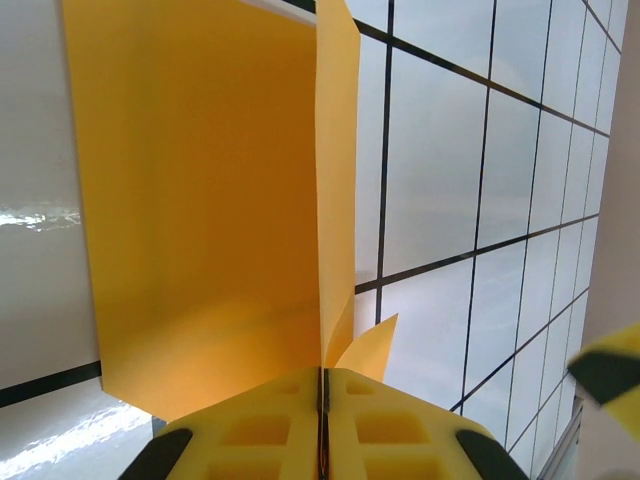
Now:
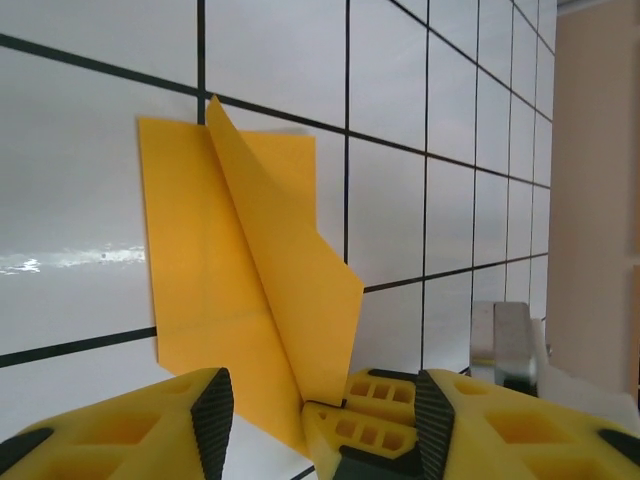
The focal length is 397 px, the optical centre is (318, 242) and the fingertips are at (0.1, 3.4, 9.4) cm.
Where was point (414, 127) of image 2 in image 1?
[478, 42]
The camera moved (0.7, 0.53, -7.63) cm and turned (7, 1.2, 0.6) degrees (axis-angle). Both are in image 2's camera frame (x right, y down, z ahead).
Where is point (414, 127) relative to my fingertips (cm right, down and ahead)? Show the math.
In image 1: (478, 42)
Lens distortion: small
Corrected for the turn = (478, 42) rotated by (-7, -1.2, -0.6) degrees = (459, 99)
Shift in x = 459 - 414 = 45 px
Pixels from centre = 459 - 318 = 141 px
Depth = (focal length * move right - pixels from centre * move ahead) / shift = (397 * 0.7 - 141 * (-7.63)) / 45 = (277.9 - (-1075.83)) / 45 = 1353.73 / 45 = 30.1 cm
Right of the camera = (x - centre x) * depth / focal length = (414 - 318) * 30.1 / 397 = 7.3 cm
Down from the camera = (y - centre y) * depth / focal length = (127 - 242) * 30.1 / 397 = -8.7 cm
Offset = (right, down, depth) - fingertips = (7.3, -8.7, 30.1) - (0.1, 3.4, 9.4) = (7.2, -12.1, 20.7) cm
Would closing now pinch that exact spot? no
